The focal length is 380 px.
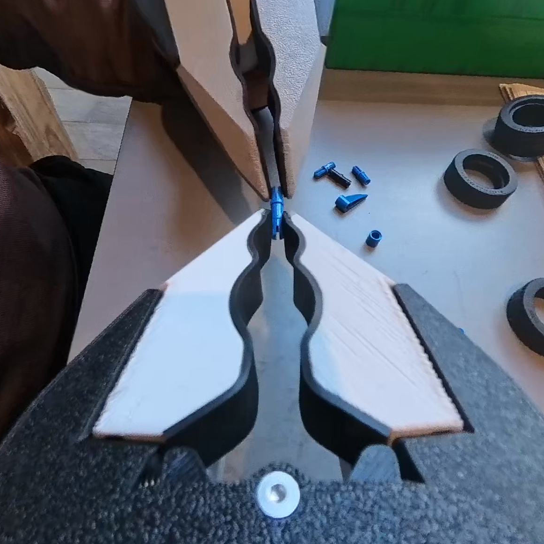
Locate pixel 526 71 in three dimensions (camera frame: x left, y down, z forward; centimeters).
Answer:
(-22.4, -17.7, 31.5)

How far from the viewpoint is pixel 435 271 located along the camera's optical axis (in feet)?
0.708

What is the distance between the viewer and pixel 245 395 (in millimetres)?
72

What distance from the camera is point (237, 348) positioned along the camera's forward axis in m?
0.080

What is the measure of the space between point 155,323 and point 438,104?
11.85 inches

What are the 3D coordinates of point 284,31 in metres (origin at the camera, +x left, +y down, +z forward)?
(-0.005, -0.099, 0.149)

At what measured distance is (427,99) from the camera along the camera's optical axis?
29.5 cm

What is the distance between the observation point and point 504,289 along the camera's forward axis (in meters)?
0.214

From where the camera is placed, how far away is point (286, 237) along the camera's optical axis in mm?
132

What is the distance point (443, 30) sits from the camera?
0.904 feet

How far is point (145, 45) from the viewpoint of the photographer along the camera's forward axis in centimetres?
23.4

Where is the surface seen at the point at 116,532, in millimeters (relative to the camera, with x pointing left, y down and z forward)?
(20, 33, 50)

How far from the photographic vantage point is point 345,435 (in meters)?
0.071
